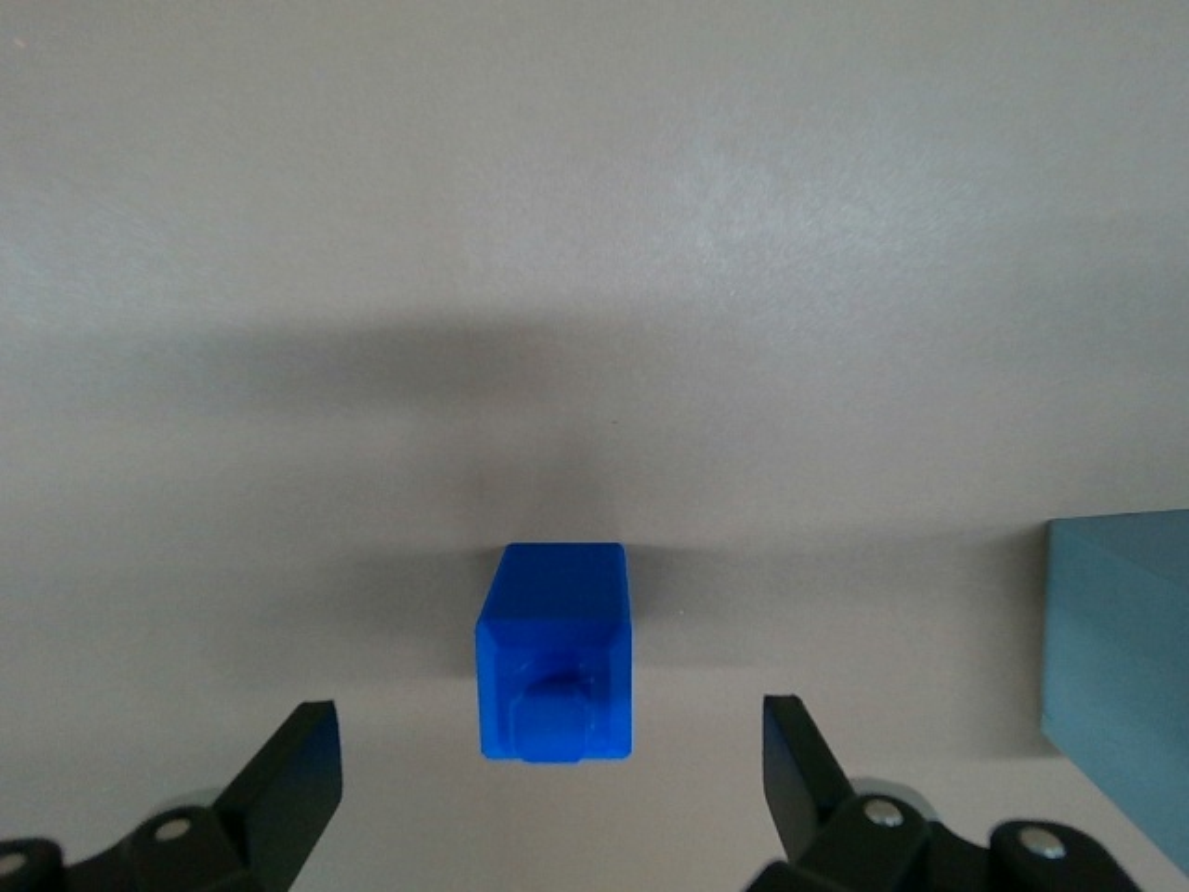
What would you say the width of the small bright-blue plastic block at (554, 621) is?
Around 4.5 cm
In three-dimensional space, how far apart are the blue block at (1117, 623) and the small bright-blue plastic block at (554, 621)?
Around 18.5 cm
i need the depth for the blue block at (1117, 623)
Around 23.2 cm
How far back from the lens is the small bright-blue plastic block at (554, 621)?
Around 20.8 cm
